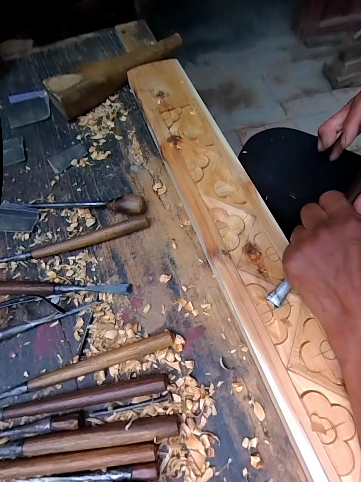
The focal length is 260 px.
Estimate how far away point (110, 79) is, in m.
0.45
